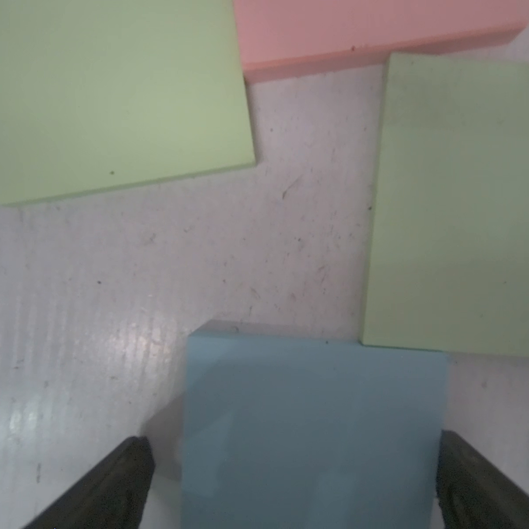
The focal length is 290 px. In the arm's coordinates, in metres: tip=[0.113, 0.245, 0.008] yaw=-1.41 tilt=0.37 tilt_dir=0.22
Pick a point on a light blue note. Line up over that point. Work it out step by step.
Light blue note: pixel (314, 419)
Going straight down, the gripper lands at: (279, 445)
Gap right in the image: about 0.010 m
Gap up in the image: about 0.013 m
Image right, in the arm's axes = (cos(yaw), sin(yaw)) = (cos(-1.41), sin(-1.41)) = (0.160, -0.987)
Image up, in the arm's axes = (-sin(yaw), cos(yaw)) = (0.987, 0.160)
Move = gap right * image right + gap up * image up = 0.010 * (0.160, -0.987) + 0.013 * (0.987, 0.160) = (0.014, -0.008) m
New position = tip + move = (0.113, 0.245) + (0.014, -0.008) = (0.127, 0.237) m
Distance to move = sqrt(0.014^2 + (-0.008)^2) = 0.016 m
Already lined up (within 0.02 m)? 0.016 < 0.02, so yes
